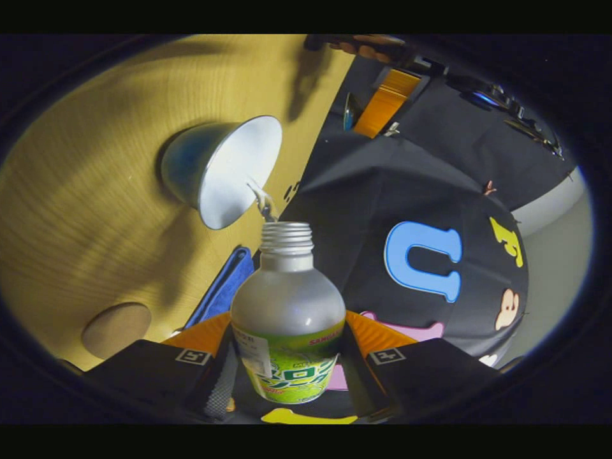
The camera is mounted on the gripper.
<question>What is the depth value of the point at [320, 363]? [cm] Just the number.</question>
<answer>8.6</answer>
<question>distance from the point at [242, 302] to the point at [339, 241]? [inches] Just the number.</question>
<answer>21.1</answer>
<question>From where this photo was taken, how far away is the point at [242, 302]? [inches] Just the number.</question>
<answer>3.5</answer>
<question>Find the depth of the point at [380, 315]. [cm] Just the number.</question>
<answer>53.5</answer>
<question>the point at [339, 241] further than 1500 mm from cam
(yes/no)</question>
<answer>no</answer>
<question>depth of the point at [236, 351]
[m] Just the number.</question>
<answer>0.091</answer>
